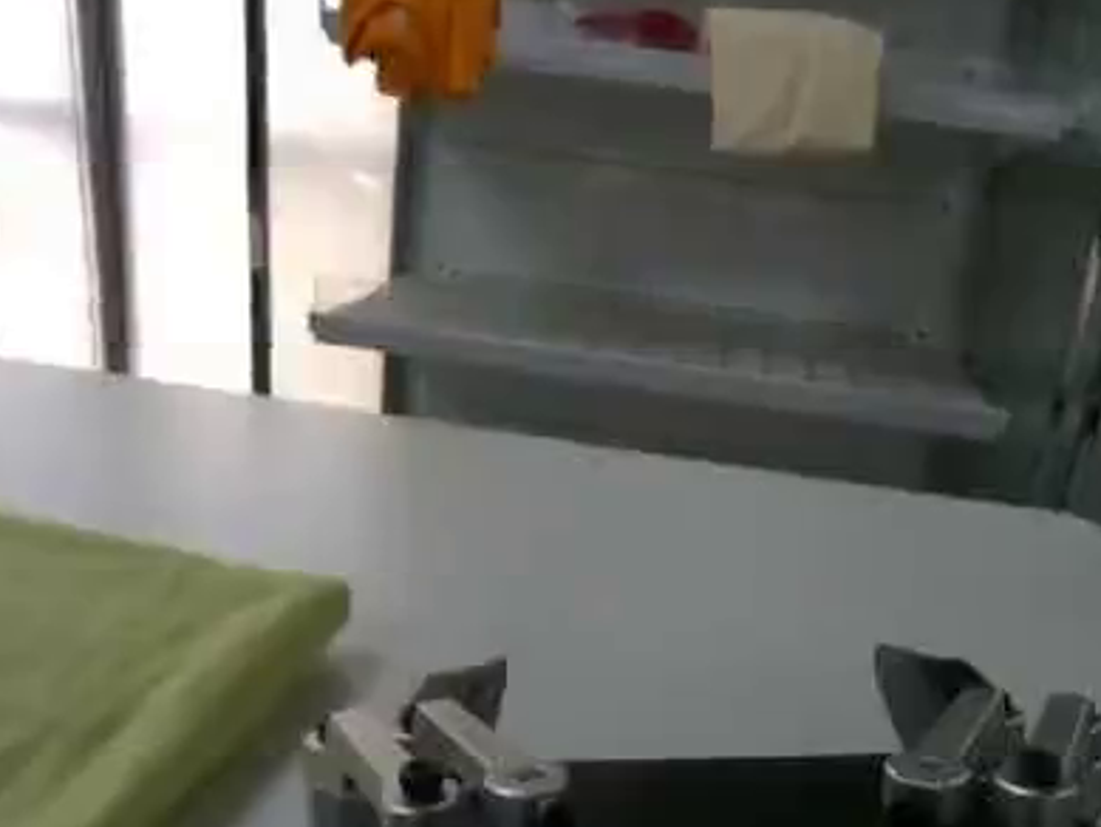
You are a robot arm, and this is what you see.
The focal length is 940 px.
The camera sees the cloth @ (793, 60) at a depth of 107.0cm.
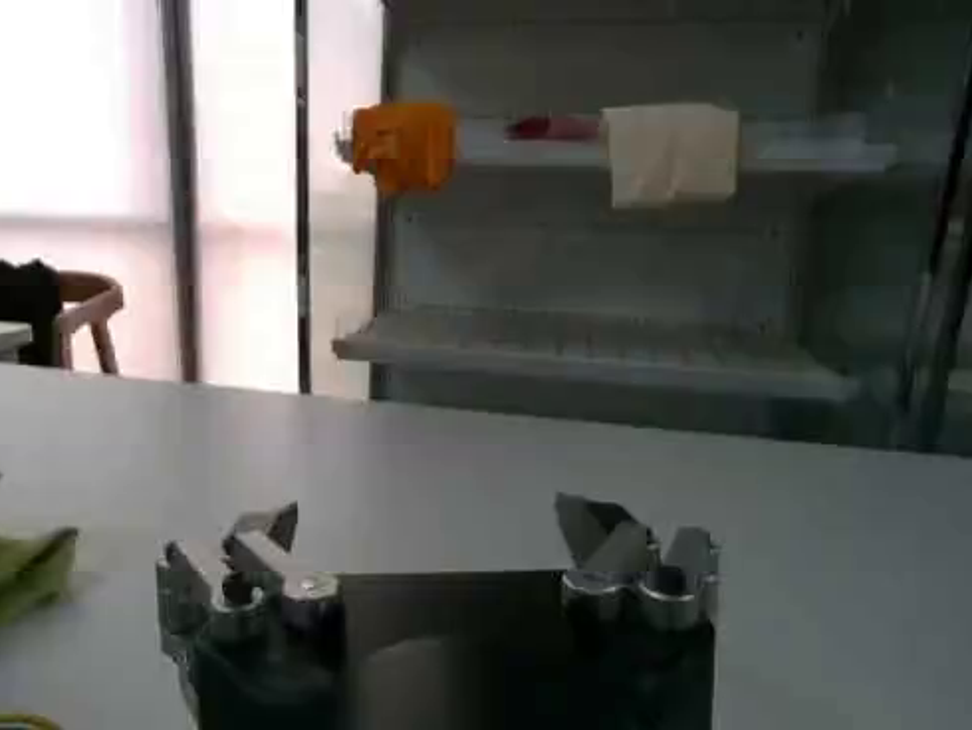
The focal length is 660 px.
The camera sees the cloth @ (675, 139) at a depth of 103.9cm.
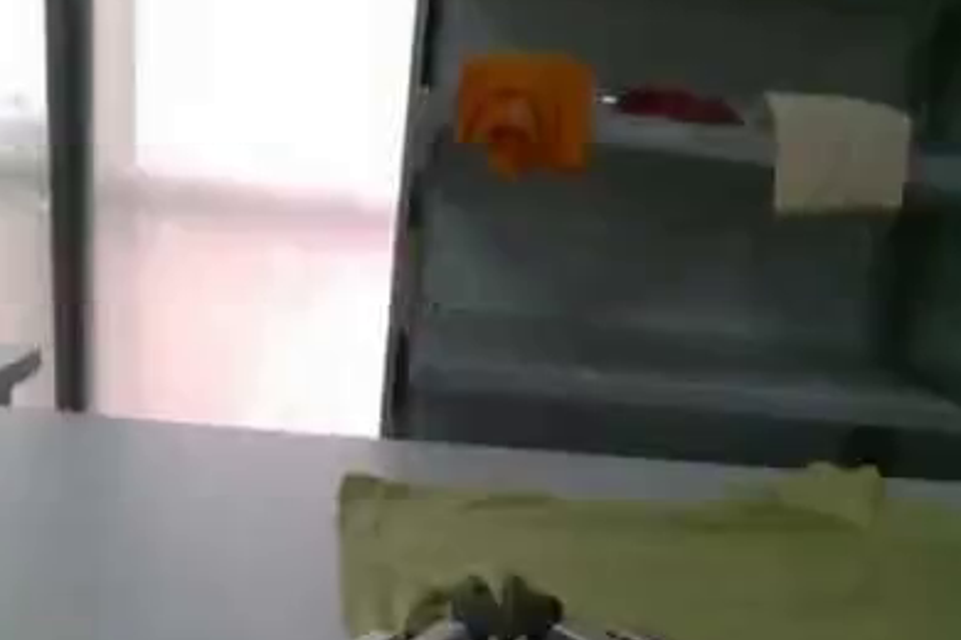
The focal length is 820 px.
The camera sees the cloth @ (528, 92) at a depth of 106.4cm.
